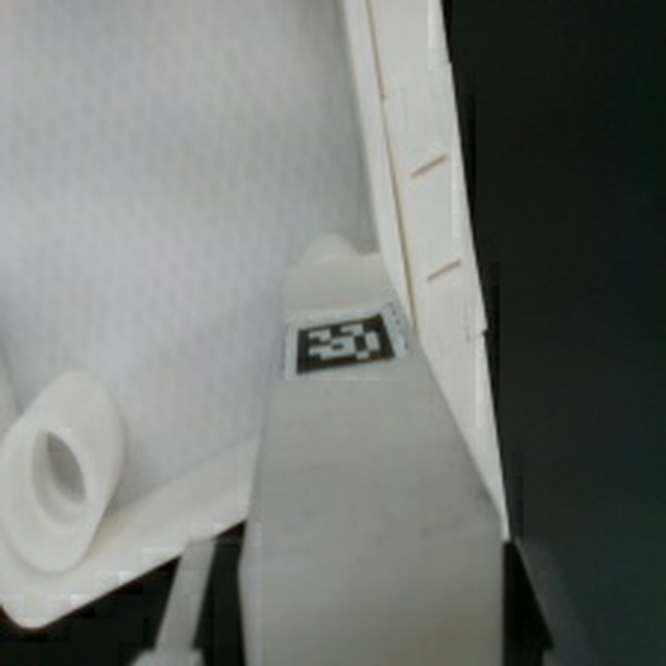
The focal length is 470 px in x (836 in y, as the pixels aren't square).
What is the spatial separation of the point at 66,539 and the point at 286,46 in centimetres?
12.6

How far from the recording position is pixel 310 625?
0.06m

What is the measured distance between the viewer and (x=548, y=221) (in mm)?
182

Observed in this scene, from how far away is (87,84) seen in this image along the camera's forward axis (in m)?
0.16

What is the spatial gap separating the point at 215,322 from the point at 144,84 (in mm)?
53

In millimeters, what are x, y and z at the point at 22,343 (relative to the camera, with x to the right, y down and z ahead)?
(-117, 3, 175)

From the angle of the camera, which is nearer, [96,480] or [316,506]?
[316,506]

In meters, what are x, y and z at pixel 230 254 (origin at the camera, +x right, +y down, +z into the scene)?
(-0.040, -0.015, 0.175)

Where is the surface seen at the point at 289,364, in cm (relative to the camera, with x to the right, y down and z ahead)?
(-1.0, 0.4, 9.7)

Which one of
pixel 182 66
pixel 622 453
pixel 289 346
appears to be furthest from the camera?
pixel 622 453

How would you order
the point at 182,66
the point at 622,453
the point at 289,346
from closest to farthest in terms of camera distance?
the point at 289,346
the point at 182,66
the point at 622,453

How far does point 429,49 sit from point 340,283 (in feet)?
0.16

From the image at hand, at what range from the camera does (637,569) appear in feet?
0.68

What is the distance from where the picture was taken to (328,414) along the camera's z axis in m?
0.08

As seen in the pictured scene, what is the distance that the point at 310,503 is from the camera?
0.204 ft

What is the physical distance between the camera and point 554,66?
173 millimetres

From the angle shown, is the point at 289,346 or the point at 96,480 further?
the point at 96,480

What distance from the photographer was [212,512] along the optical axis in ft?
0.54

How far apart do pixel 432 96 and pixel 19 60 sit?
0.14 metres

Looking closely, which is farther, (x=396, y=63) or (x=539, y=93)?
(x=539, y=93)

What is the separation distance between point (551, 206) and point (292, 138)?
0.10 metres

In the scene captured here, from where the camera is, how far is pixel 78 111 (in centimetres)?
16.5

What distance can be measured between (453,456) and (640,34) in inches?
6.36
